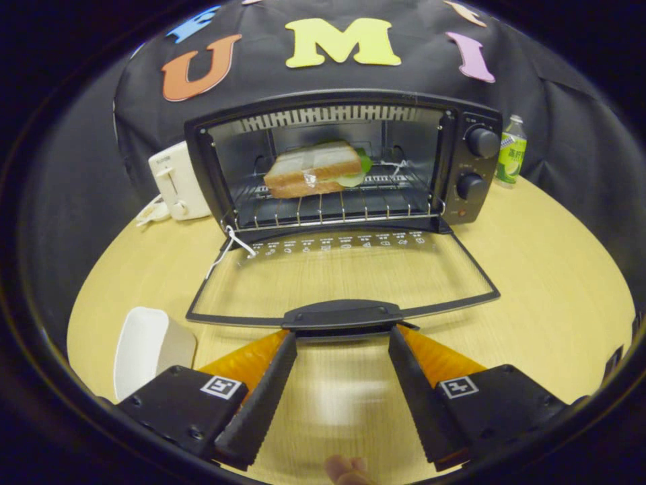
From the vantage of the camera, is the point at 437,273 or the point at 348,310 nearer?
the point at 348,310

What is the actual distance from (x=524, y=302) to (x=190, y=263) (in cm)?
37.0

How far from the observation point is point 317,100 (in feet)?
0.460

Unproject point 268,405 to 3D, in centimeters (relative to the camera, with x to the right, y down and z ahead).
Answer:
(-2.8, 8.3, 7.0)

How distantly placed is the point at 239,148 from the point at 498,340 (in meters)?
0.343

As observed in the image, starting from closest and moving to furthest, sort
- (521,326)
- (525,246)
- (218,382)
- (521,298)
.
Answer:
(218,382)
(521,326)
(521,298)
(525,246)

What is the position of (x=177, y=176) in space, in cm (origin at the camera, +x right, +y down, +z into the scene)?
(-22.3, -11.5, 26.7)

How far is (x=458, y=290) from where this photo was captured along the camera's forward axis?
0.540 ft

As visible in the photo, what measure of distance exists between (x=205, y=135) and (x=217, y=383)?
21.1 centimetres

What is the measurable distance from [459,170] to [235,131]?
0.233m

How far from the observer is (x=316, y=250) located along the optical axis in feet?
0.753

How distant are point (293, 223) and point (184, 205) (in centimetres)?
20.6

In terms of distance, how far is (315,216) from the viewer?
9.60 inches

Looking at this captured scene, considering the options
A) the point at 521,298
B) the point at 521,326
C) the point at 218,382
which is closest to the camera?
the point at 218,382

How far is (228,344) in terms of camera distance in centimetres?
14.9

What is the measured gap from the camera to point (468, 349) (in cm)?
11.9

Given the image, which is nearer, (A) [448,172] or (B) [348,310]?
(B) [348,310]

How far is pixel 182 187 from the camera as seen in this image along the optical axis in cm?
27.9

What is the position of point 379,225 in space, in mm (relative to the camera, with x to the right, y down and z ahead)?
(62, -22, 235)

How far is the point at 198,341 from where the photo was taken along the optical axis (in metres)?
0.151

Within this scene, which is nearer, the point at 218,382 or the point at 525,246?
the point at 218,382

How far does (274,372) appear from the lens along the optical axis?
0.088 metres

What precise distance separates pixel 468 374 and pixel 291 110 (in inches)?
9.03
